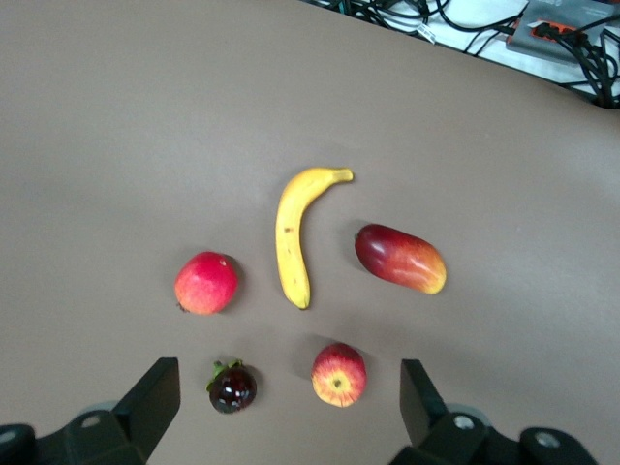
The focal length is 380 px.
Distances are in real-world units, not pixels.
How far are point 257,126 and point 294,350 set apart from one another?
0.310 metres

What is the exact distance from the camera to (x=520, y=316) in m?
0.489

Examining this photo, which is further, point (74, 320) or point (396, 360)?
point (74, 320)

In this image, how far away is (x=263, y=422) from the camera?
1.713ft

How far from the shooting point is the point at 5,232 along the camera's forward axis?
0.542 metres

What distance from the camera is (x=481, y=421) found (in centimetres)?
10.7

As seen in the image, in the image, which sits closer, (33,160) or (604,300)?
(604,300)

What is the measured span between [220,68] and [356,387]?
0.453 meters

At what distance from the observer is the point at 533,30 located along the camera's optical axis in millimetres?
449

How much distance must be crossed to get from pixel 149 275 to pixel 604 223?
61.2cm

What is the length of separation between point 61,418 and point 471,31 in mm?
785

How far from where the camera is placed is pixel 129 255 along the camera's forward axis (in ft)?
1.738

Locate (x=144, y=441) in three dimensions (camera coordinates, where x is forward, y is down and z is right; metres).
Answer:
(0.122, 0.067, -0.055)

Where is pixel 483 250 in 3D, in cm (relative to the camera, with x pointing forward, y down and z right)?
(49.0, 1.8, 22.4)

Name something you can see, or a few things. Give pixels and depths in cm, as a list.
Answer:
- apple (338, 373): 44.8 cm
- banana (294, 232): 47.6 cm

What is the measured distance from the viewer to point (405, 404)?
14.3cm

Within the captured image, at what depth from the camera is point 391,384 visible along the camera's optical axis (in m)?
0.506
